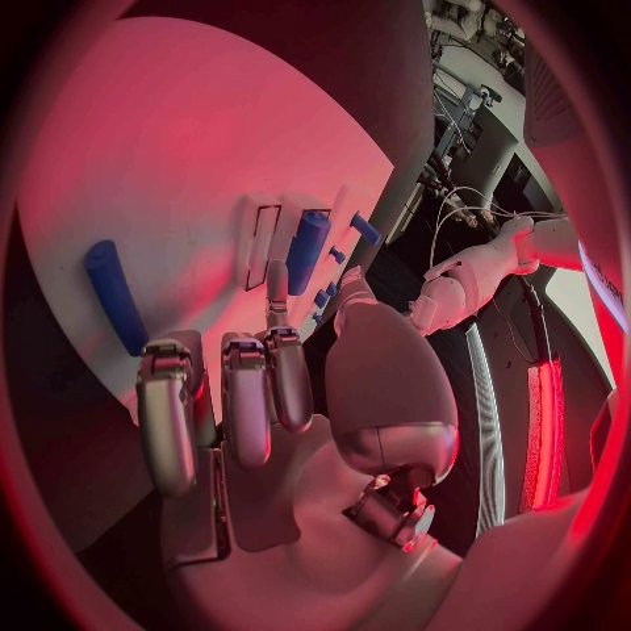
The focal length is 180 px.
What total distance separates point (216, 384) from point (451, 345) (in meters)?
2.48

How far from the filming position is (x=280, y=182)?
10.2 cm

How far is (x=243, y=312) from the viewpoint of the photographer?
0.508 ft

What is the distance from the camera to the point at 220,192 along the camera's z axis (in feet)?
0.25

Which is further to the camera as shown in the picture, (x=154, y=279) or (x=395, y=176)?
(x=395, y=176)

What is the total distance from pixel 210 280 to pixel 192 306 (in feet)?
0.06

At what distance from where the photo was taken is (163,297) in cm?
7.9

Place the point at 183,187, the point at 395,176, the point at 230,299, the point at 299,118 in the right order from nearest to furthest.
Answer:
the point at 183,187
the point at 299,118
the point at 230,299
the point at 395,176

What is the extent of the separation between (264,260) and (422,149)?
1.550ft

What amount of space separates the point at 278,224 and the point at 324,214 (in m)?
0.04

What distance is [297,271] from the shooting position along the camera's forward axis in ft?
0.45

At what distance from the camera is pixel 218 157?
0.207ft

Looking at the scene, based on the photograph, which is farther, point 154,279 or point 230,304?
point 230,304

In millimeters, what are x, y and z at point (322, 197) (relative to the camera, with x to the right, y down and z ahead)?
(11, -85, 147)

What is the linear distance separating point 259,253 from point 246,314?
0.211 feet

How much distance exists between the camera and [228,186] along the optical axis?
0.251 feet

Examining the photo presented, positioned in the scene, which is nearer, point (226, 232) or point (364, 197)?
point (226, 232)

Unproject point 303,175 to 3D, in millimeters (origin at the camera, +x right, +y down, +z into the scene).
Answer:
(-5, -80, 113)

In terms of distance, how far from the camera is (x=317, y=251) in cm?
13.1

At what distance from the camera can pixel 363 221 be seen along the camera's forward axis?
209 millimetres

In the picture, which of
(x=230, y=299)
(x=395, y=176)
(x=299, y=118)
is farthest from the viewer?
(x=395, y=176)

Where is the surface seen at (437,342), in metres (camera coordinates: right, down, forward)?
(1.434, 0.249, 1.708)

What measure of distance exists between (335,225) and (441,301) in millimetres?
251
